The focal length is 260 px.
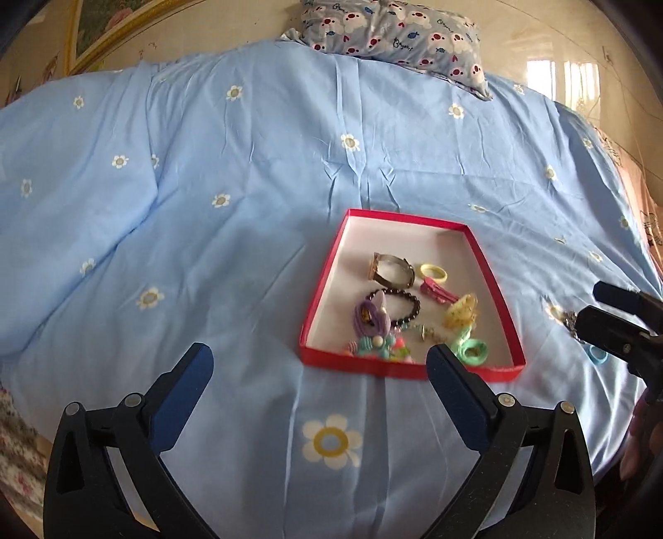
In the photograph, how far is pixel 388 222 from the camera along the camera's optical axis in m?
0.415

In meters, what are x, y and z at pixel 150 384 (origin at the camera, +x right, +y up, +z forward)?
(-0.182, -0.121, 0.210)

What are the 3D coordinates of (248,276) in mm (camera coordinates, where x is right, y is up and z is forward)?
(-97, -5, 340)

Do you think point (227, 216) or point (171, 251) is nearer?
point (171, 251)

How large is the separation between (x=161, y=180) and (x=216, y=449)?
0.696 meters

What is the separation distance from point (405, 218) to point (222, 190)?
1.405ft

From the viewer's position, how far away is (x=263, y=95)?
0.510 m

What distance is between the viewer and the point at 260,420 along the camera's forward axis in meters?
0.179

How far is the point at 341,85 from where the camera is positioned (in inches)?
19.76

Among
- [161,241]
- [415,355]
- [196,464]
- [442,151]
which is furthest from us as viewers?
[442,151]

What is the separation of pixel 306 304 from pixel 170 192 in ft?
1.869

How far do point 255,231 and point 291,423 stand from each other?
1.137 feet

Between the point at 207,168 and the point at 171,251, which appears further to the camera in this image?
the point at 207,168

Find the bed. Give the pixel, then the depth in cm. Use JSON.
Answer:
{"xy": [207, 233], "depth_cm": 45.5}

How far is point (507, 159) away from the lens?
19.54 inches

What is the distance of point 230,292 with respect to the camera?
0.315m

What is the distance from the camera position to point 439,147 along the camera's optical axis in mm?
534

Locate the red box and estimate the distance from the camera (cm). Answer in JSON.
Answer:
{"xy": [322, 287], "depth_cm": 27.6}

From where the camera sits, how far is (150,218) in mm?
549
